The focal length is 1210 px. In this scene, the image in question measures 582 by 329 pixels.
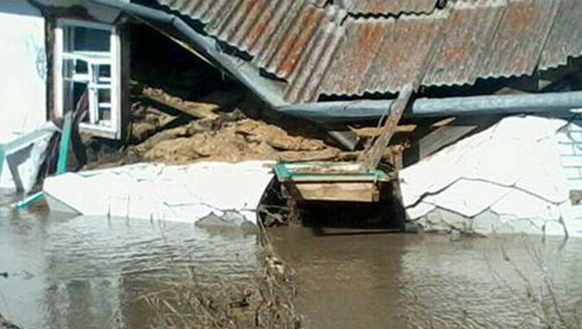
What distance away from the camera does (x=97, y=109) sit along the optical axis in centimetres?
1569

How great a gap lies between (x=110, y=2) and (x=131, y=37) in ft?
3.05

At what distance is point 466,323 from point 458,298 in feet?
3.75

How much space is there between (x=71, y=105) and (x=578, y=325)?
9886mm

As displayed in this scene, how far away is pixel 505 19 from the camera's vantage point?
13.7 m

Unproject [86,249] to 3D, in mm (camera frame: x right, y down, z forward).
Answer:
(-1965, 819, 11763)

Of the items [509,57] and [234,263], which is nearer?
[234,263]

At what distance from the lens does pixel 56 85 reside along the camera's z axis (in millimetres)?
15699

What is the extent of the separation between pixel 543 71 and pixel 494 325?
16.4ft

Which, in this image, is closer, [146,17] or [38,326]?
[38,326]

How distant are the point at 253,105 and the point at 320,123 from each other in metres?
1.15

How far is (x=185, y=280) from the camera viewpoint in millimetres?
9925

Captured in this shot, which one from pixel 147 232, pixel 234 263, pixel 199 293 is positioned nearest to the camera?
pixel 199 293

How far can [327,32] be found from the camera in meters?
14.7

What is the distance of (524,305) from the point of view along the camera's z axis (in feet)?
29.7

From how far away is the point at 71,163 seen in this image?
50.6ft

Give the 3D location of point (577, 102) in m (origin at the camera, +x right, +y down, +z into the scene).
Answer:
(2.94, -0.63, 12.30)

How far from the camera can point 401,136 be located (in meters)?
13.4

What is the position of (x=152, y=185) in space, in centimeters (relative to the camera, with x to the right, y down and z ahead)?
(-155, 24, 1370)

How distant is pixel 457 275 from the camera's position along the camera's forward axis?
1049 centimetres

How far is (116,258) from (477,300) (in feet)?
11.7

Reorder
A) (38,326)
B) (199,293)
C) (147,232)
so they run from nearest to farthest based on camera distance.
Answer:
(199,293) → (38,326) → (147,232)

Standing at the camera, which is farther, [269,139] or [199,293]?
[269,139]
